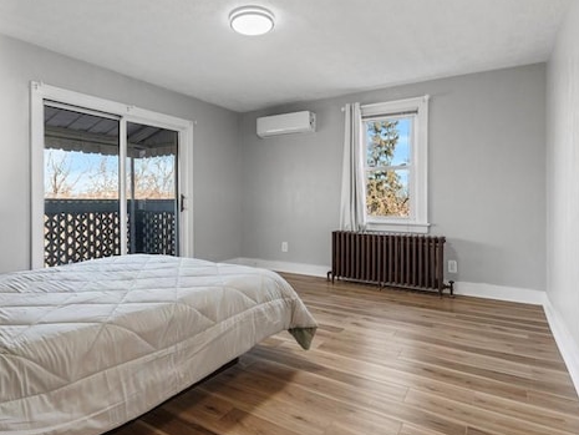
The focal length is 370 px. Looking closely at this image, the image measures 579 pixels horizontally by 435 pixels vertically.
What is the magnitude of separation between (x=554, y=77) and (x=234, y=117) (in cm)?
386

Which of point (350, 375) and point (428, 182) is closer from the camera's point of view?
point (350, 375)

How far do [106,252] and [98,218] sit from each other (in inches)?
14.7

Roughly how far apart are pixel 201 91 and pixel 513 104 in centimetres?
349

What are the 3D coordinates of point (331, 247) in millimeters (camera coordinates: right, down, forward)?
(545, 390, 4983)

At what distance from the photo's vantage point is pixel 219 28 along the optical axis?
9.07ft

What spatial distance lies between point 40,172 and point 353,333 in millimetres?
3011

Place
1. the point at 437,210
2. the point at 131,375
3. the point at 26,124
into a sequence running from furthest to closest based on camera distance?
1. the point at 437,210
2. the point at 26,124
3. the point at 131,375

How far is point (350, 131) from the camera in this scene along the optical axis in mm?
4760

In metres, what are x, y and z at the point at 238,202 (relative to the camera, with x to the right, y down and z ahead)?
(-0.82, -0.24, 5.67)

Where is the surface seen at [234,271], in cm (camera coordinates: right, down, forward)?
(-37, 35, 242)

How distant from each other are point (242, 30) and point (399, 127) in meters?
2.62

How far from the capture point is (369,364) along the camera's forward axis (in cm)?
250

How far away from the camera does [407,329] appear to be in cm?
316

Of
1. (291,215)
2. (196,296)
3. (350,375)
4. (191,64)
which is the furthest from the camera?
(291,215)

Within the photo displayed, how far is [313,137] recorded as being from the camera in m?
5.11

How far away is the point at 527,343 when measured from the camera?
293cm

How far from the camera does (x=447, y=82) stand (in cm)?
425

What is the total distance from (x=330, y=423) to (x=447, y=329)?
1.72 meters

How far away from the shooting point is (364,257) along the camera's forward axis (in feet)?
15.0

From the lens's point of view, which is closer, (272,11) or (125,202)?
(272,11)

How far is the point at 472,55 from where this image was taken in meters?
3.58

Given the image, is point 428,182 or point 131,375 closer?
point 131,375
